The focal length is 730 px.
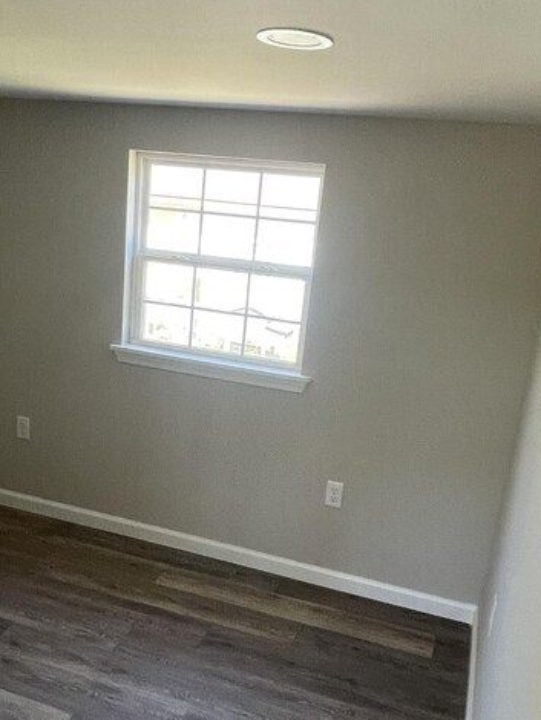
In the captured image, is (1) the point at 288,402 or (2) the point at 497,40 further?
(1) the point at 288,402

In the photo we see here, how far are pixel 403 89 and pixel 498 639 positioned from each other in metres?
1.60

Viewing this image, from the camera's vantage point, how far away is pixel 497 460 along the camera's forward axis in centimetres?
304

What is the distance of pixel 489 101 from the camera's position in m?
2.33

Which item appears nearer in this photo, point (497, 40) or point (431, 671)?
point (497, 40)

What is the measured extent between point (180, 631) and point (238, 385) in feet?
3.69

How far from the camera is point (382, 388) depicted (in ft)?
10.4

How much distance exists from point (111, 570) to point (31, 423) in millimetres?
920

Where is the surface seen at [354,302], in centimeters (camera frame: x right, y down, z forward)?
(35, -23, 314)

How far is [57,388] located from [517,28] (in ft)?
9.21

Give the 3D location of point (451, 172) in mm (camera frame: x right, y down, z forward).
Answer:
(695, -714, 2936)

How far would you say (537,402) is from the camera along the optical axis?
220 centimetres

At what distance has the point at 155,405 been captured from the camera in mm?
3513

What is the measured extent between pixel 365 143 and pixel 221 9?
1631mm

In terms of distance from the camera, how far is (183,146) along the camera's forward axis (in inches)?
128

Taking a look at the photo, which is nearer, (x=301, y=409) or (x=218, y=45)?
(x=218, y=45)

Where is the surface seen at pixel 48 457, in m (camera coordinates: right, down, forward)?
(-1.17, 0.52, 3.76)

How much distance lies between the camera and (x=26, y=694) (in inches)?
96.2

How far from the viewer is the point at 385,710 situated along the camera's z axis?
8.46 feet

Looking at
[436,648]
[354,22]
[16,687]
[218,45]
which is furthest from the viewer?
[436,648]

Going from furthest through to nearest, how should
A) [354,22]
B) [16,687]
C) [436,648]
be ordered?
1. [436,648]
2. [16,687]
3. [354,22]

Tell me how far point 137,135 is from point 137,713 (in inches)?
93.9

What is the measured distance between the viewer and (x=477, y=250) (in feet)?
9.69
